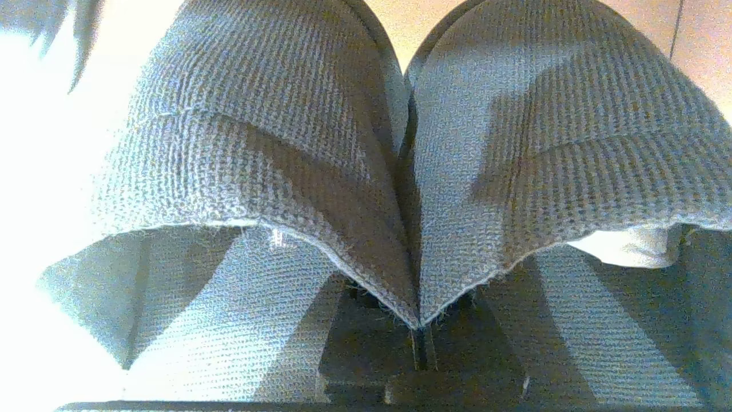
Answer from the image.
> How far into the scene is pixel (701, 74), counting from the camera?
approximately 20.1 cm
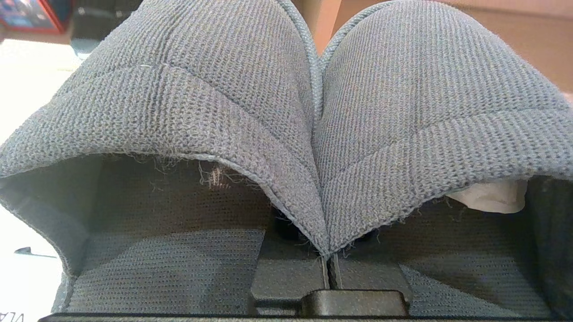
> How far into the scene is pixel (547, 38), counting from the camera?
approximately 97.5 cm
